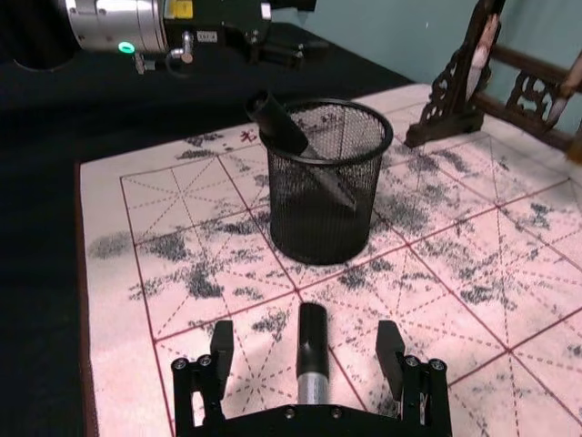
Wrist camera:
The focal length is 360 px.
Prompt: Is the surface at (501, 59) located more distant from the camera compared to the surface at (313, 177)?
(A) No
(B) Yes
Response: B

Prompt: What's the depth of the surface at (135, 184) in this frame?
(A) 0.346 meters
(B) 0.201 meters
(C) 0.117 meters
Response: A

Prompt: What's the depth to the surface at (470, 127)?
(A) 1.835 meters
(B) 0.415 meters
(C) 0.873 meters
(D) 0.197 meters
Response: B

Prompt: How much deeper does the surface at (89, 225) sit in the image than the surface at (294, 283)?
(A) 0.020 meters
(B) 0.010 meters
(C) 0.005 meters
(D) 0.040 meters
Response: D

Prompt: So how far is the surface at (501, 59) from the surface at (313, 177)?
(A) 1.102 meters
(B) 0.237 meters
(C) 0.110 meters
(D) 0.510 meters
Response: B

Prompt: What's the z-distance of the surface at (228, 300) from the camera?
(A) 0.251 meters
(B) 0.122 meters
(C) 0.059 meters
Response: A

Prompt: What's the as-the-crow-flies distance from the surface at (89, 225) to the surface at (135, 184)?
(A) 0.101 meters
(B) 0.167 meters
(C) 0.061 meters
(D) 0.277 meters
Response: C

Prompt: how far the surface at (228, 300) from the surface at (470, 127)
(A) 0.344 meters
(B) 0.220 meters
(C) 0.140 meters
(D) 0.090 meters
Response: A

